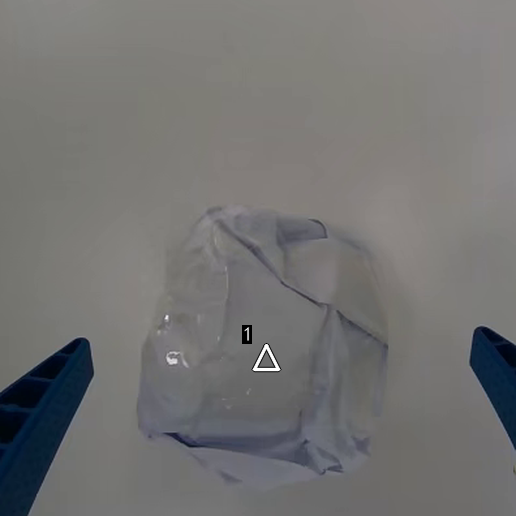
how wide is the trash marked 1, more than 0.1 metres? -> no
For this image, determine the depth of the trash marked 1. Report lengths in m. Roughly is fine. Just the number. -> 0.12
